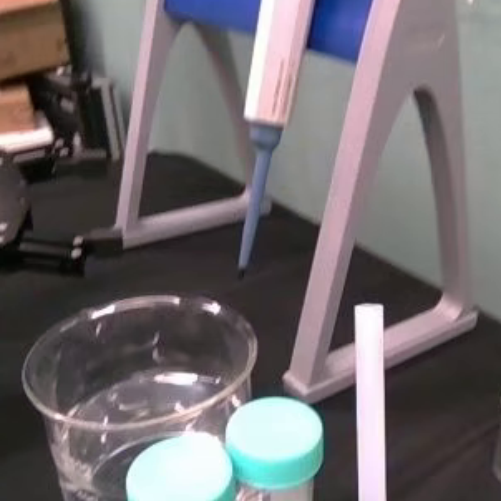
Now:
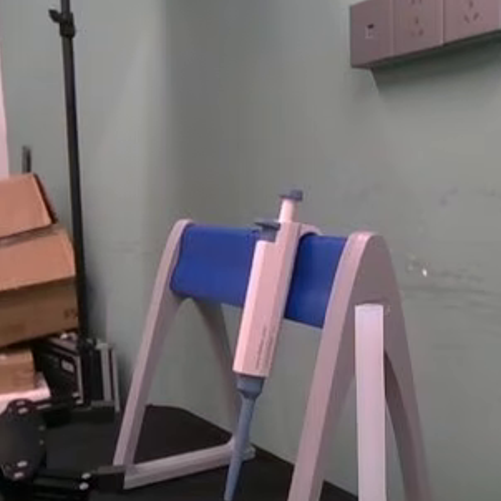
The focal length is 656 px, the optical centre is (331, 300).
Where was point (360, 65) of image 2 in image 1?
out of view
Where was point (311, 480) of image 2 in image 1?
[338, 248]
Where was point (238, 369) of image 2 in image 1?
[250, 115]
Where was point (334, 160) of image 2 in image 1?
out of view
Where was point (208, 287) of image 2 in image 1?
[210, 9]
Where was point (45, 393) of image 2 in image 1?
[46, 136]
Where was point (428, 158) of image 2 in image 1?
out of view
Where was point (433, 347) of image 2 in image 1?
[473, 91]
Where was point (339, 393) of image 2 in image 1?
[375, 149]
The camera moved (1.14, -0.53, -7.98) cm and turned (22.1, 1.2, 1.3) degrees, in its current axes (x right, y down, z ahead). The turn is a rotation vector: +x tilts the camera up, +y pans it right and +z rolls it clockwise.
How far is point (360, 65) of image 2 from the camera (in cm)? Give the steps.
In image 1: out of view, so can't triangulate
Depth by eye ~ 92.7 cm
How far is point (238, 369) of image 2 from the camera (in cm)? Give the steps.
In image 1: (250, 115)
Lens distortion: small
Corrected for the turn = (250, 115) rotated by (-22.1, -1.2, -1.3) degrees = (237, 375)
Disparity in y = 375 - 369 = 6 px, too small to triangulate
Depth by eye ~ 49.7 cm
